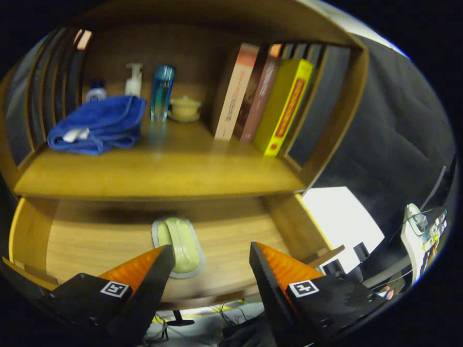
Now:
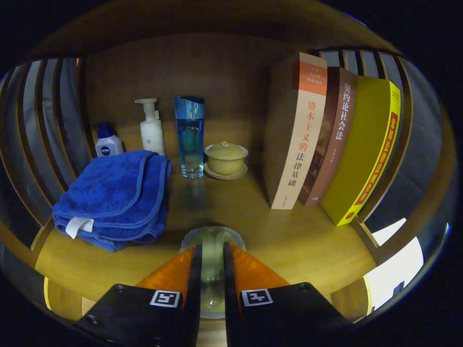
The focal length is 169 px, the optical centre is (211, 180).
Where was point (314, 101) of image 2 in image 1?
[244, 69]
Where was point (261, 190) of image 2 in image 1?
[209, 130]
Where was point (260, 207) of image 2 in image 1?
[205, 138]
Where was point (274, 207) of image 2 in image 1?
[217, 137]
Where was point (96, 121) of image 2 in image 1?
[92, 78]
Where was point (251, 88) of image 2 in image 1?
[210, 64]
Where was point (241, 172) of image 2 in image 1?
[195, 117]
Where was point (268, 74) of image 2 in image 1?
[225, 56]
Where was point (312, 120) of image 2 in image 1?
[241, 81]
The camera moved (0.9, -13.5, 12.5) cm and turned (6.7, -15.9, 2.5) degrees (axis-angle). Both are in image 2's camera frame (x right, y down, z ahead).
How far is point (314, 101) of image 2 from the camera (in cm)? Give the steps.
In image 1: (244, 69)
Lens distortion: too large to triangulate
Depth ≈ 17.0 cm
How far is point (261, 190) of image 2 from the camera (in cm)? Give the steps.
In image 1: (209, 130)
Lens distortion: too large to triangulate
Depth ≈ 34.3 cm
